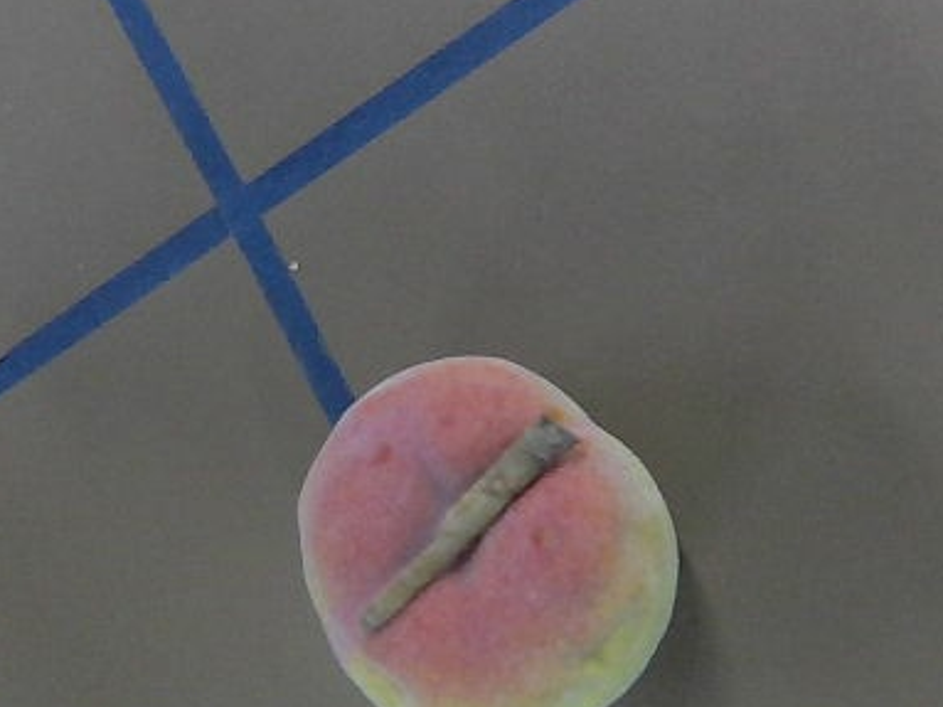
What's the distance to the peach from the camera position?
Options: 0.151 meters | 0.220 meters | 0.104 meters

0.220 meters

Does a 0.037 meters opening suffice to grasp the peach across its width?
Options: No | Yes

No

